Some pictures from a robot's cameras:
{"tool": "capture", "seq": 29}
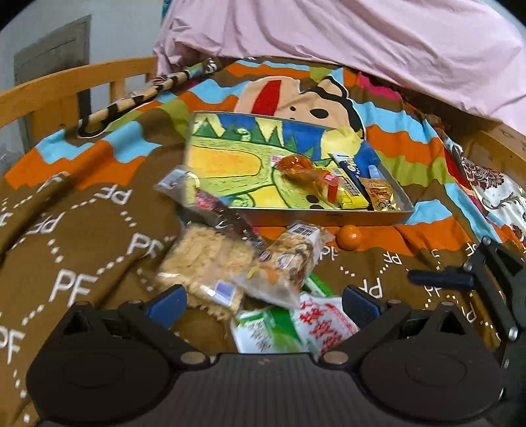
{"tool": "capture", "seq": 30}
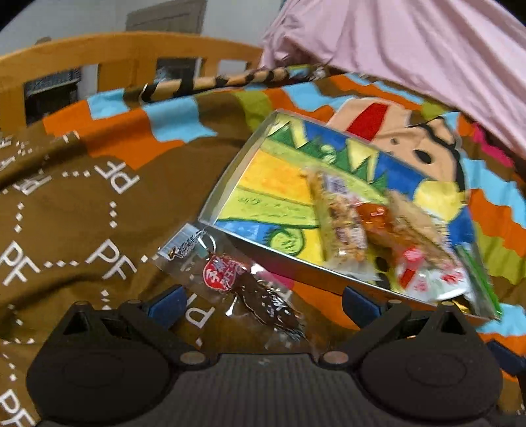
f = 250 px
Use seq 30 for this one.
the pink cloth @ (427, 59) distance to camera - 17.1 in
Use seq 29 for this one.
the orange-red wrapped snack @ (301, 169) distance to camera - 13.3 in
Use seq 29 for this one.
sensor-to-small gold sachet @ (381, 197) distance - 14.4 in
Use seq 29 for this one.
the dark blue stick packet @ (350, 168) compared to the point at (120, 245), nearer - the point at (120, 245)
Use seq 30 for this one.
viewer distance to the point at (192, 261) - 6.4 in
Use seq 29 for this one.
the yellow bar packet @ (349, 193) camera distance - 14.0 in
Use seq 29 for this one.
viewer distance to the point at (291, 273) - 7.1 in
